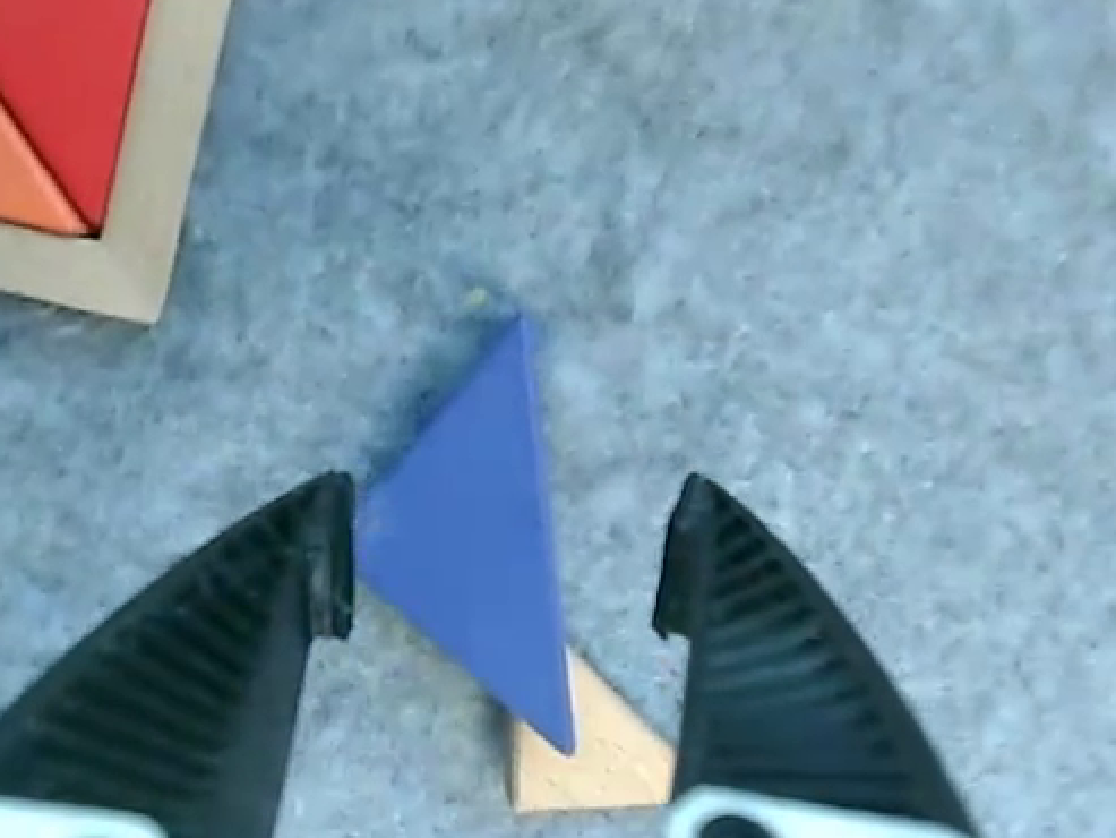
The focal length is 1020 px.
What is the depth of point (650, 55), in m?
0.15
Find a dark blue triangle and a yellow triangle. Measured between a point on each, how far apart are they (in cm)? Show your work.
Dark blue triangle: pixel (456, 528), depth ≈ 15.3 cm
Yellow triangle: pixel (621, 766), depth ≈ 16.5 cm
Offset in the image plane ≈ 4.9 cm
Depth offset = 16.5 - 15.3 = 1.2 cm
Distance = √(offset in the image plane² + depth offset²) = √(4.9² + 1.2²) = 5.0 cm
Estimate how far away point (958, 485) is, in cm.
17.1
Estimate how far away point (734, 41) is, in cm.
15.6
